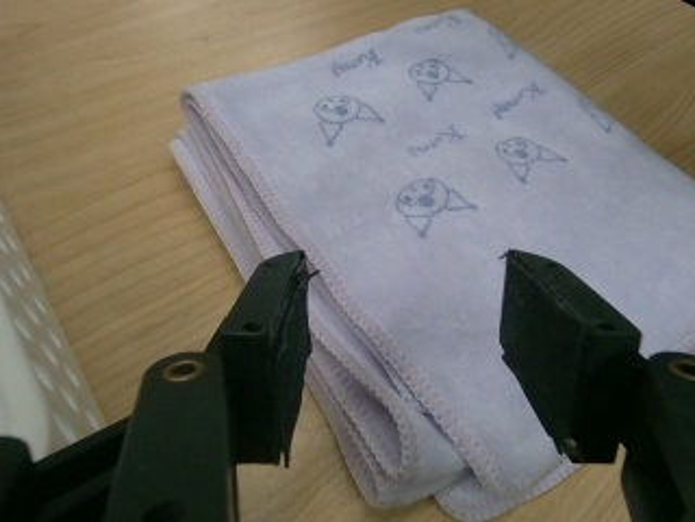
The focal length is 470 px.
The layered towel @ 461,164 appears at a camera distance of 0.19 meters.
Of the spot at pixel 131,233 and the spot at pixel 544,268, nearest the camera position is the spot at pixel 544,268.
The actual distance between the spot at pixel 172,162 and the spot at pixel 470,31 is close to 0.16 meters.
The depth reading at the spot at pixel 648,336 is 0.15 meters.
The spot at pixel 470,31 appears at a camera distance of 0.23 meters.
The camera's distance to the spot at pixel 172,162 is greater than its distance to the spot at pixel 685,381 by 0.16 meters.
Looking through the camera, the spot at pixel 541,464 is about 0.14 meters away.
